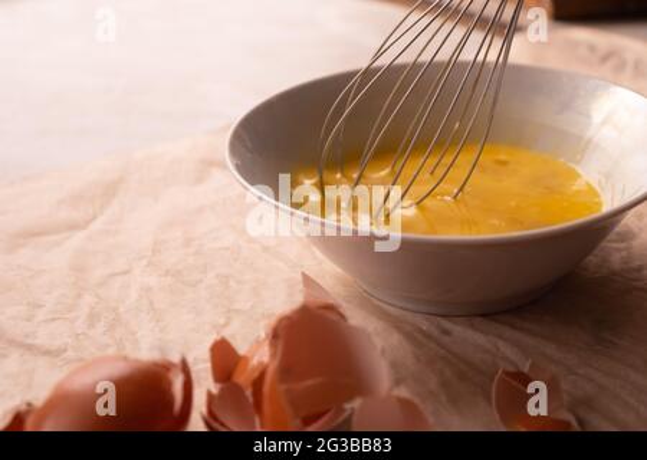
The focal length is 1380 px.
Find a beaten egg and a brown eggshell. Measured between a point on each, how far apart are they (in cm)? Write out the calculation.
Beaten egg: at (485, 196), depth ≈ 48.7 cm
Brown eggshell: at (132, 391), depth ≈ 38.7 cm
Gap in the image plane ≈ 12.4 cm
Depth gap = 48.7 − 38.7 = 10.0 cm
Total distance = √(gap in the image plane² + depth gap²) = √(12.4² + 10.0²) = 15.9 cm
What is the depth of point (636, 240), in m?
0.506
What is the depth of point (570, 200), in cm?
49.1
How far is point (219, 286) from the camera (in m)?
0.487
